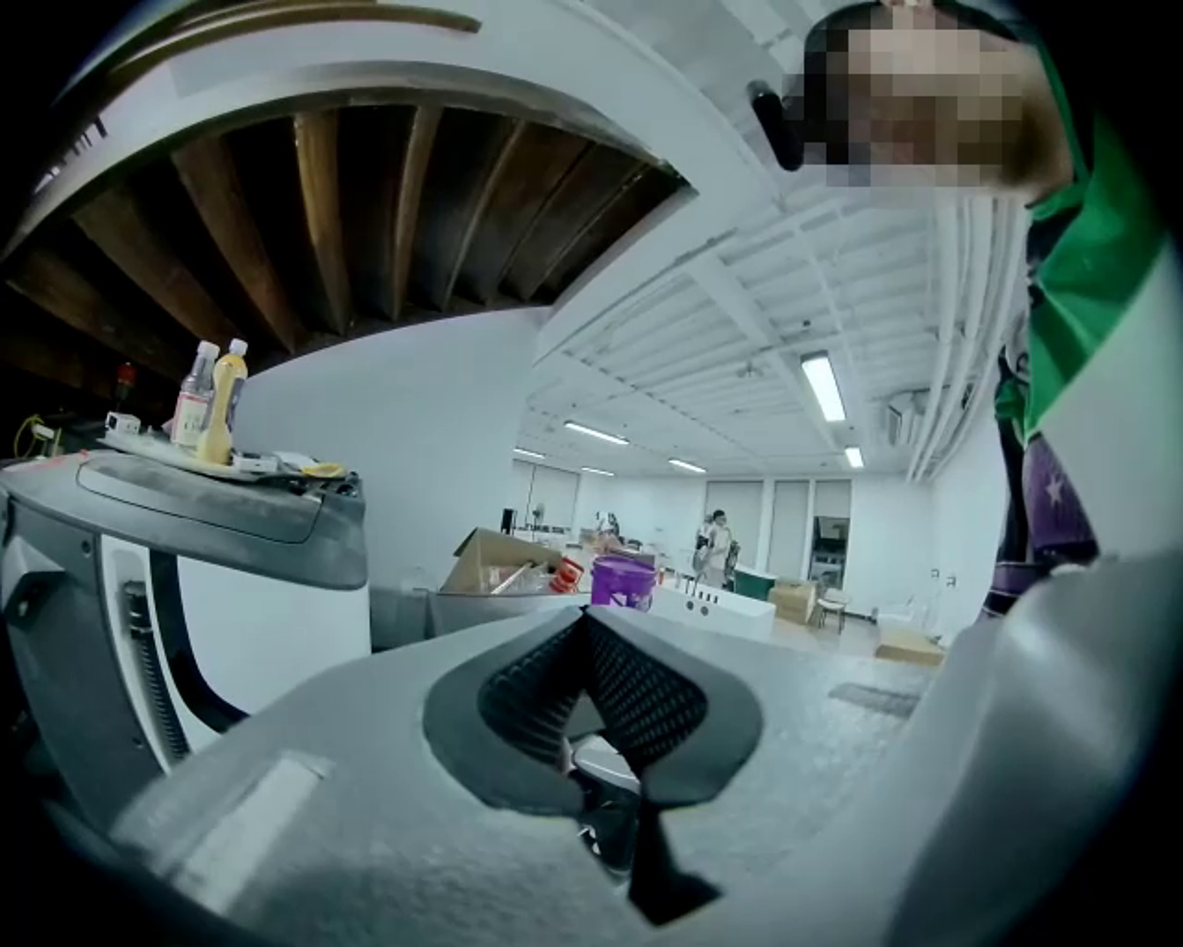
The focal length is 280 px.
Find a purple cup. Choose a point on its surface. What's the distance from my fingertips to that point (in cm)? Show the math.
Where the fingertips would meet: at (606, 597), depth ≈ 11.0 cm
Purple cup: at (623, 583), depth ≈ 61.9 cm
Forward = object depth - fingertip depth = 61.9 - 11.0 = 50.9 cm
Right of the fingertips ≈ 7.6 cm
Down from the fingertips ≈ 21.4 cm
Straight-line distance = √(forward² + right² + down²) = √(50.9² + 7.6² + 21.4²) = 55.7 cm
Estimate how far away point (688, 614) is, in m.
2.812
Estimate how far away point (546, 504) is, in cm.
543.5
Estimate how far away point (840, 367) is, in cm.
189.7
